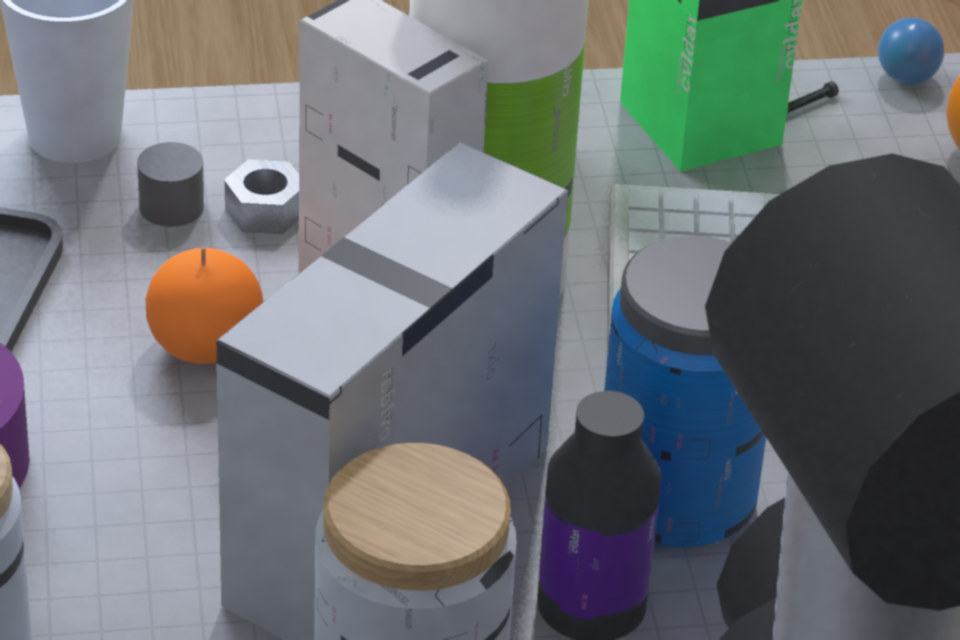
* **spatial distance the cylinder at pixel (170, 184) to the nut at pixel (263, 196) (m):** 0.05
* **camera range to the ball at pixel (911, 51) (m):** 1.67
* **the cylinder at pixel (170, 184) camera distance (m):** 1.54
* **the box at pixel (386, 365) depth estimate (m):** 1.24
* **the nut at pixel (263, 196) range from camera (m):** 1.55
* **less depth (the spot at pixel (279, 636) vs the spot at pixel (71, 129)):** spot at pixel (279, 636)
* **further back: the spot at pixel (208, 84) or the spot at pixel (686, 359):** spot at pixel (208, 84)
